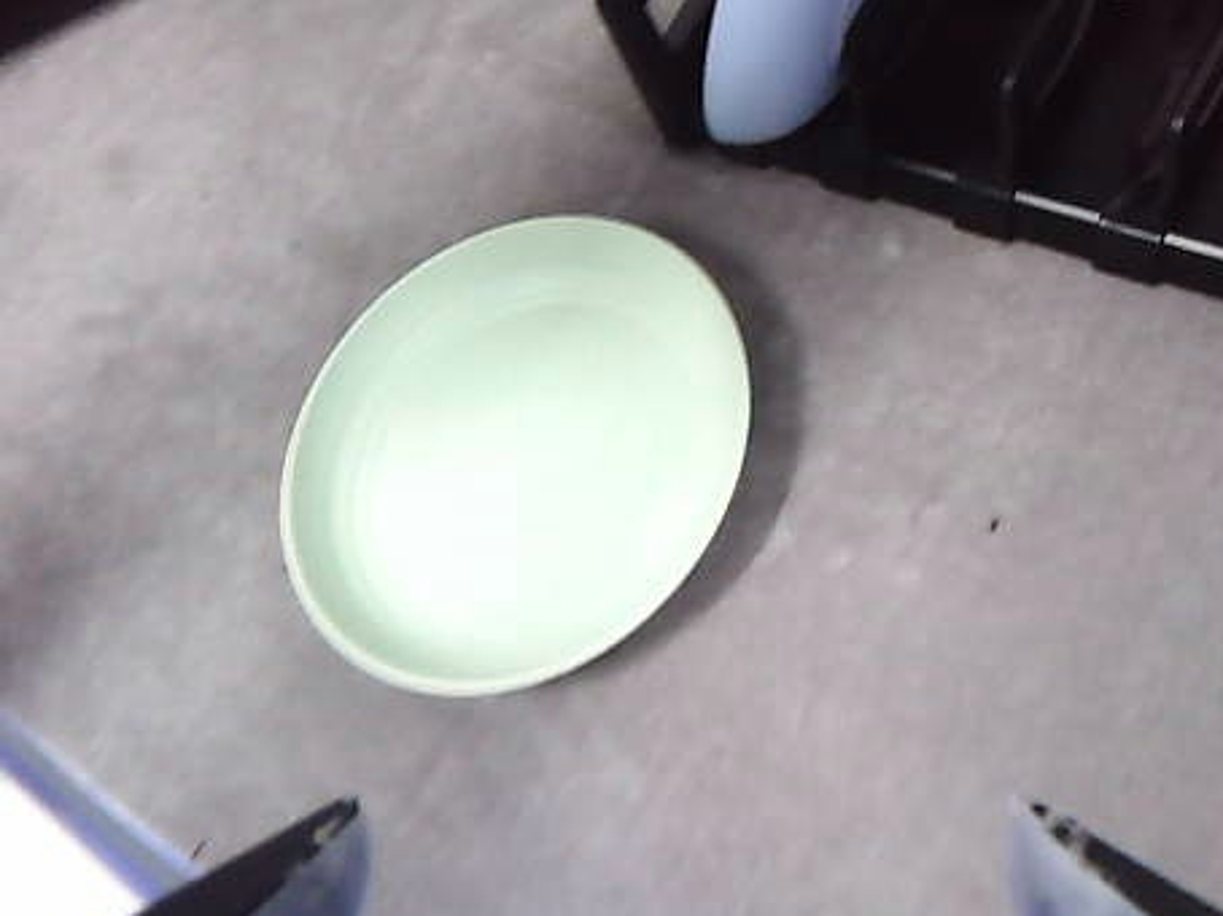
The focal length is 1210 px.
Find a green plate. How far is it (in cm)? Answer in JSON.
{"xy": [513, 464], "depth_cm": 49.2}
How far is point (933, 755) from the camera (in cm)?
40.1
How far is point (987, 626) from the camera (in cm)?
40.8
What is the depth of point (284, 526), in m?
0.488
